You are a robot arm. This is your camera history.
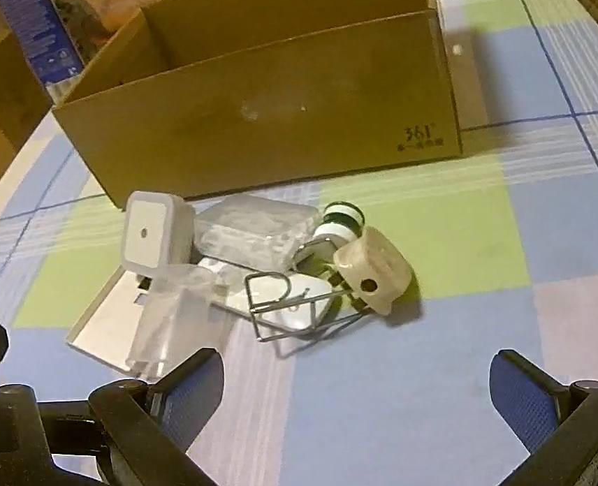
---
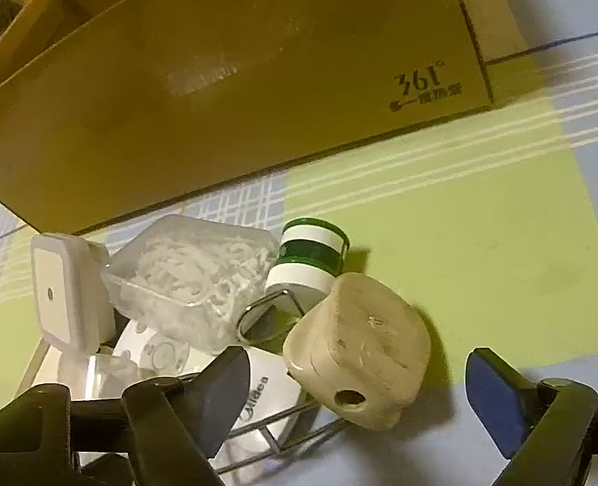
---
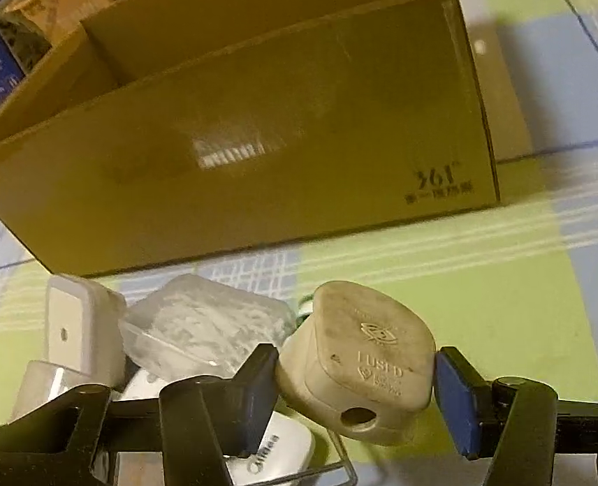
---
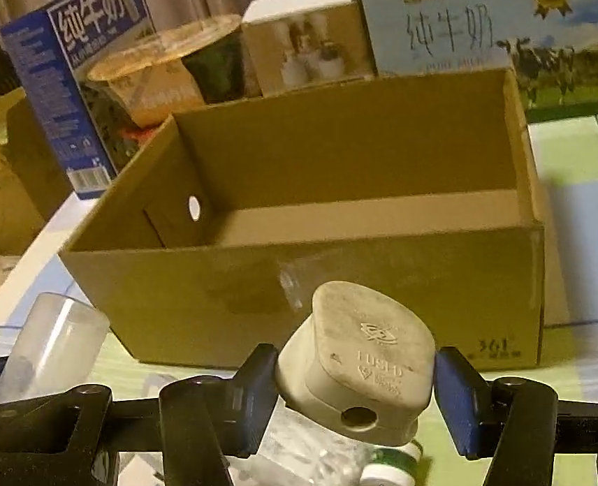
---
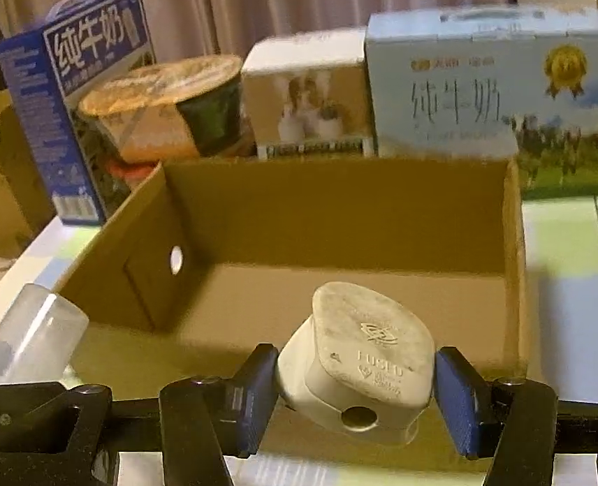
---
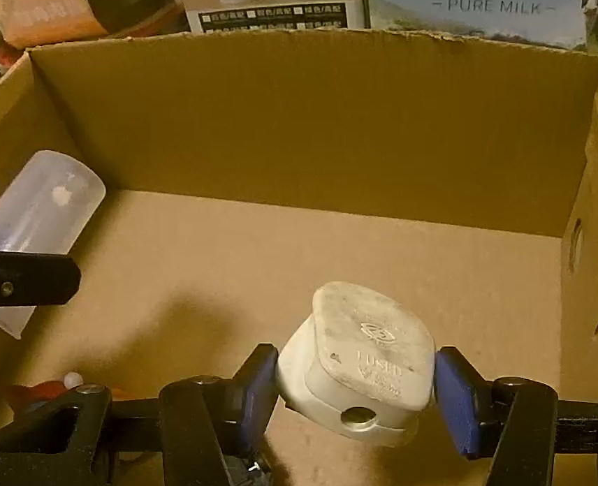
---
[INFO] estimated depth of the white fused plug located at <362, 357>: 124 mm
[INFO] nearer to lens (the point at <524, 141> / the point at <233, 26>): the point at <524, 141>
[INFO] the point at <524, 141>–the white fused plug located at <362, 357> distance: 166 mm
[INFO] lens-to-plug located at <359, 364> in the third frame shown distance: 121 mm
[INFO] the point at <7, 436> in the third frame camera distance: 73 mm
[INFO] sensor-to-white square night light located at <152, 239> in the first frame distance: 391 mm
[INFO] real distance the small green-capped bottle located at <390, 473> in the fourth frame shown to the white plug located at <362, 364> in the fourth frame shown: 188 mm
